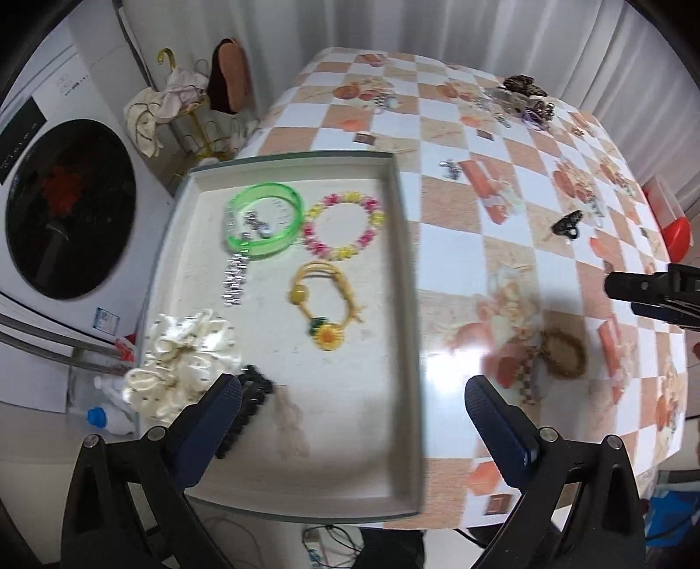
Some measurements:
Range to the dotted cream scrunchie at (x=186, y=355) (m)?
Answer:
Around 0.172 metres.
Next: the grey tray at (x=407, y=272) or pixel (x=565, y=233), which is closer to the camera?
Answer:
It looks like the grey tray at (x=407, y=272) is nearer.
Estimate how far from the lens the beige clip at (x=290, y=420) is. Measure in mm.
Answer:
About 177 millimetres from the camera.
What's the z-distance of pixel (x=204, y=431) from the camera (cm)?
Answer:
Close to 7.2 centimetres.
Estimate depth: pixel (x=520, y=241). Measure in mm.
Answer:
Somewhere near 236 millimetres.
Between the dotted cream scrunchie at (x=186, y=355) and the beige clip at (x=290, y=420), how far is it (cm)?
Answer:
Straight line: 9.2 centimetres.
